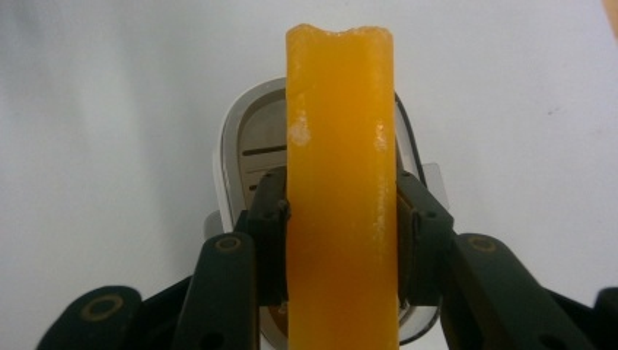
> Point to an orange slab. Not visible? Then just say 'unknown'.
(343, 131)
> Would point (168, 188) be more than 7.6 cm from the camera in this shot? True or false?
true
